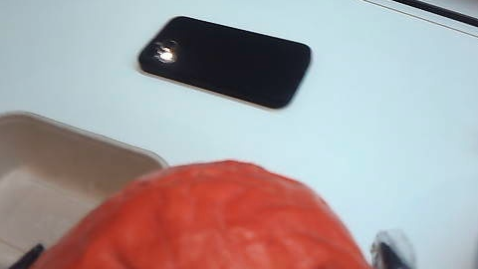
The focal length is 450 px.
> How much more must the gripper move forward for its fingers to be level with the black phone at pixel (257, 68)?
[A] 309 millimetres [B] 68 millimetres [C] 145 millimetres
[A]
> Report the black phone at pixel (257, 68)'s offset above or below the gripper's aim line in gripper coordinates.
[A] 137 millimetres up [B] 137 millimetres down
[B]
